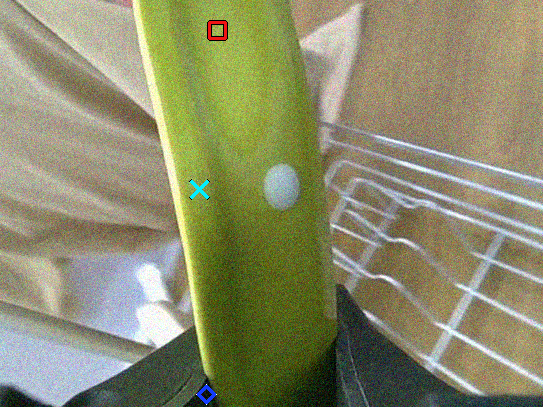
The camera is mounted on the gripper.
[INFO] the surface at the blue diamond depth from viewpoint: 8.5 cm
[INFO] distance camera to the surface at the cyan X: 7.8 cm
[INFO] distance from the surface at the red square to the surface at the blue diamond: 5.7 cm
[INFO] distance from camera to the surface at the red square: 8.2 cm
